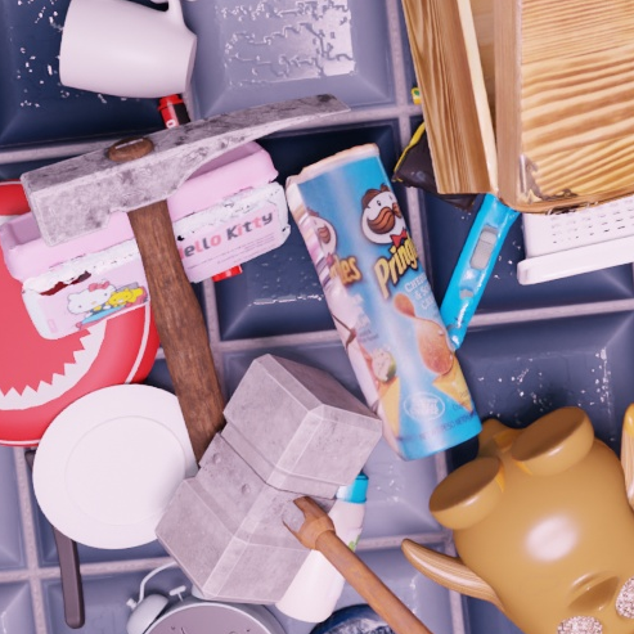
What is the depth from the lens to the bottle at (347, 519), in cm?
90.3
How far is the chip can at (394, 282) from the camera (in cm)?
87.7
